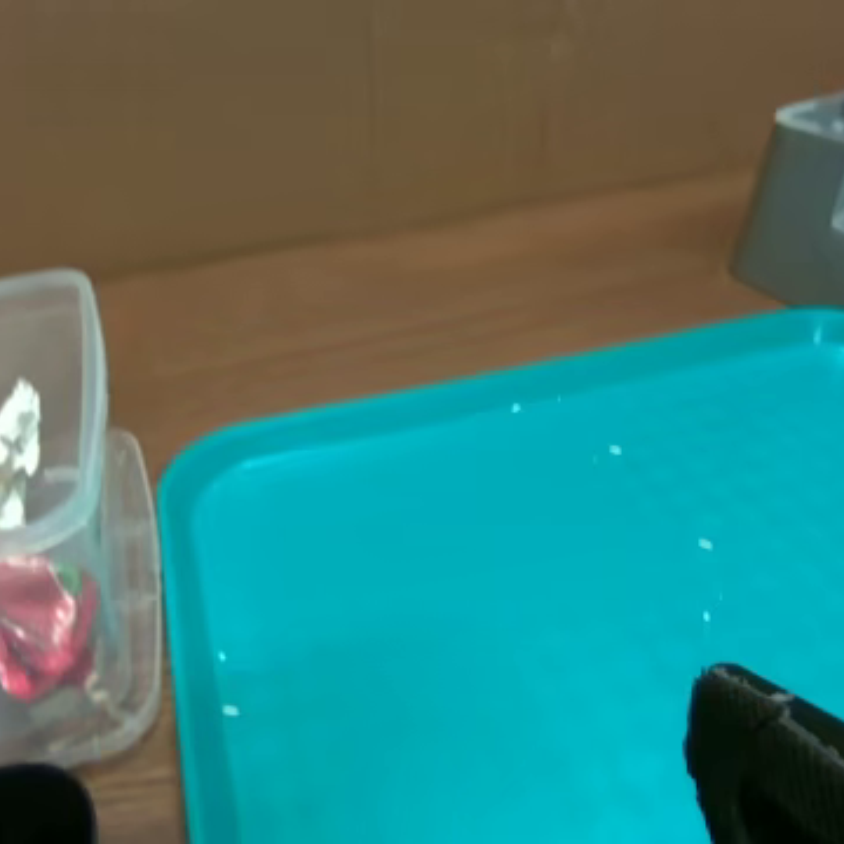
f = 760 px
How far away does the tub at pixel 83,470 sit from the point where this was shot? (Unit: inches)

9.1

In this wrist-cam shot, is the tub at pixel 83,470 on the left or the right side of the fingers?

left

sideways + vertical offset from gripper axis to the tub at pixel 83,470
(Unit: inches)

left by 2.9 / down by 1.7

